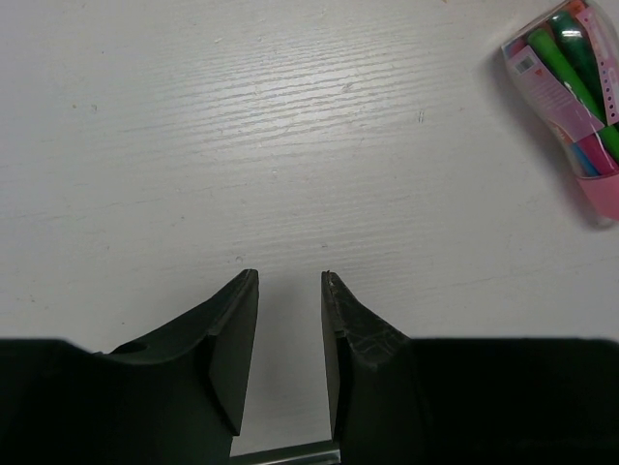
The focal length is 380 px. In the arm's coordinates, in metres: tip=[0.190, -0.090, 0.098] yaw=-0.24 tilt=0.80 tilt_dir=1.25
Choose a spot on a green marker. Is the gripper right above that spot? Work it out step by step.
Green marker: pixel (573, 41)
Spot straight below the gripper: (283, 249)
Gap right in the picture ≈ 0.145 m
Gap up in the picture ≈ 0.112 m
Picture right, in the arm's axes = (cos(yaw), sin(yaw)) = (cos(-0.24), sin(-0.24)) = (0.971, -0.238)
Picture up, in the arm's axes = (-sin(yaw), cos(yaw)) = (0.238, 0.971)
Move = gap right × picture right + gap up × picture up = 0.145 × (0.971, -0.238) + 0.112 × (0.238, 0.971) = (0.167, 0.074) m
Goal = tip + move = (0.190, -0.090) + (0.167, 0.074) = (0.357, -0.016) m
Length of the move = √(0.167² + 0.074²) = 0.183 m
Lined up (within 0.02 m)? 0.183 ≥ 0.02, so no
